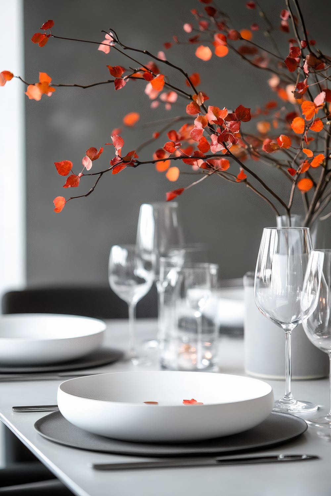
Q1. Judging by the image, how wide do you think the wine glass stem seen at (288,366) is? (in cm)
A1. It's about 0.7 cm across.

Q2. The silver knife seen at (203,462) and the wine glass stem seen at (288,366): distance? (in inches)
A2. Just about 10.8 in.

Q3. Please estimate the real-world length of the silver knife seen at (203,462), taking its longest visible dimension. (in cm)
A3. It's 24.0 cm long.

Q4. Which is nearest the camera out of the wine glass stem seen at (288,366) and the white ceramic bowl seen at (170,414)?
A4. It's the white ceramic bowl.

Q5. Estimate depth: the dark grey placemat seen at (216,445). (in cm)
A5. Looks like 105.7 cm.

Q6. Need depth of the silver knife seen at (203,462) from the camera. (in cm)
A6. Approximately 101.6 cm.

